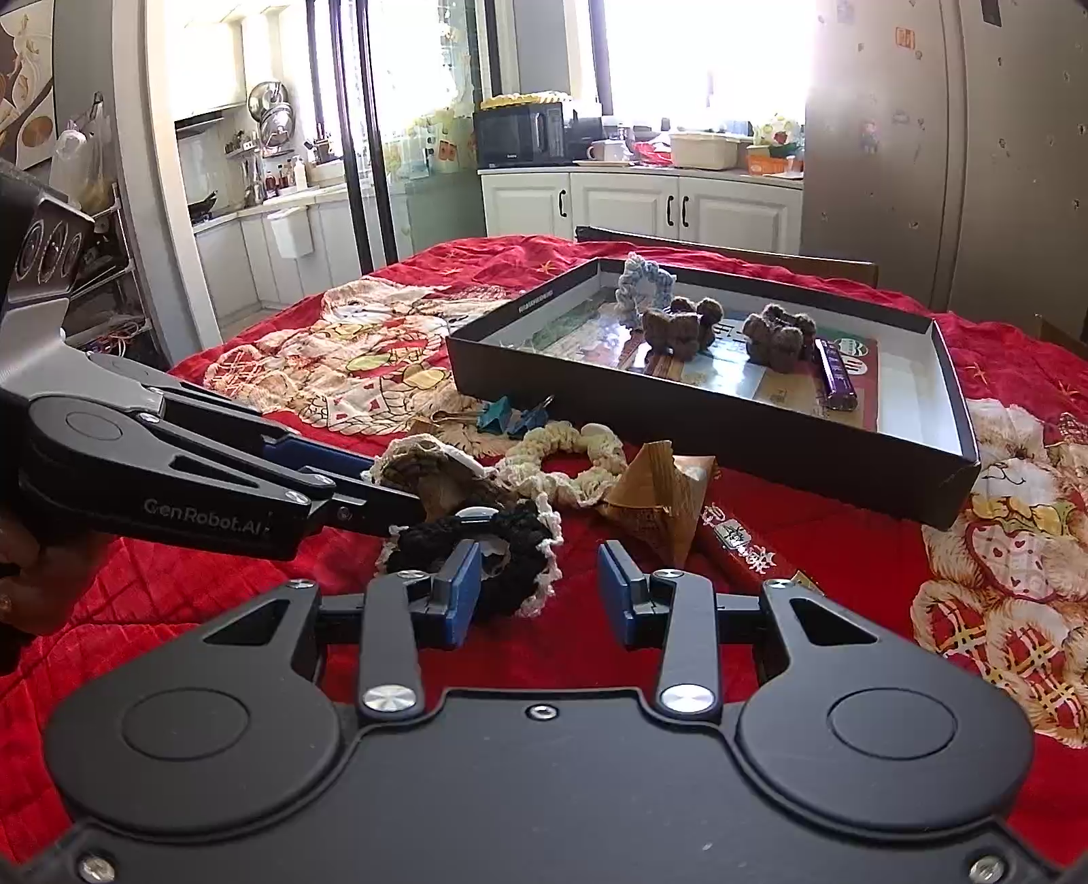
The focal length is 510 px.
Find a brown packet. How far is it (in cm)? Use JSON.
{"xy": [655, 502], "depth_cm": 18.9}
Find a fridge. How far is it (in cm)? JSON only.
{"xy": [889, 145], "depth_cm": 88.1}
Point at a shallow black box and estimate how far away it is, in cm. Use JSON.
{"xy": [916, 468], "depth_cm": 18.7}
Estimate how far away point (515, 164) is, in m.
1.93
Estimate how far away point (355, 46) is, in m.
1.39
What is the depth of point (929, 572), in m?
0.17
